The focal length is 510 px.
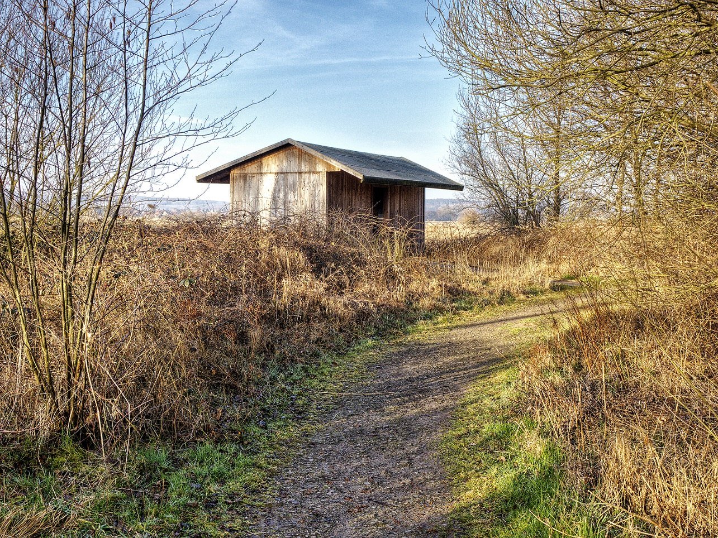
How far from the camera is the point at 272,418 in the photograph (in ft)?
17.6

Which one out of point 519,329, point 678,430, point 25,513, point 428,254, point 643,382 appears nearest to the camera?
point 25,513

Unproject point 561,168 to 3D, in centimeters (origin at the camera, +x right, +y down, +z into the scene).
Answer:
(234, -117, 584)

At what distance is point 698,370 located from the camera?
4.84 meters

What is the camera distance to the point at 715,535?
294 cm

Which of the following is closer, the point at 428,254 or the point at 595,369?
the point at 595,369

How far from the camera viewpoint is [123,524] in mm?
3501

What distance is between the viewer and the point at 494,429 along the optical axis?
188 inches

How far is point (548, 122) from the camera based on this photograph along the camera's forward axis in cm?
578

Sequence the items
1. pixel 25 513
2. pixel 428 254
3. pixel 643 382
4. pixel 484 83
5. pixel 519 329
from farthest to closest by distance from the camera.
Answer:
pixel 428 254 → pixel 519 329 → pixel 484 83 → pixel 643 382 → pixel 25 513

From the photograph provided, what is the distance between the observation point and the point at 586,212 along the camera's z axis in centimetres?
610

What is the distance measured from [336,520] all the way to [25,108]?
439cm

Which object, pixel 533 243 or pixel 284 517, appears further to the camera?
pixel 533 243

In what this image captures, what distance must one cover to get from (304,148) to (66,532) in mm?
12753

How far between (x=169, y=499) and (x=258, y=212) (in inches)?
295

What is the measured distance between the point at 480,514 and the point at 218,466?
7.01ft

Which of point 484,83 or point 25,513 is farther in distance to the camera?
point 484,83

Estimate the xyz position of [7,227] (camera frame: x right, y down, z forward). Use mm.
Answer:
(-2812, -333, 4162)

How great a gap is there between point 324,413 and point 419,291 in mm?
5449

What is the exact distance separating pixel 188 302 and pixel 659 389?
5.64m

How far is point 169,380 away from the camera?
5085mm

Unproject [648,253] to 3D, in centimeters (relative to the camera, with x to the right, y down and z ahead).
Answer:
(318, -18, 552)

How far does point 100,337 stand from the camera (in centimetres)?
455
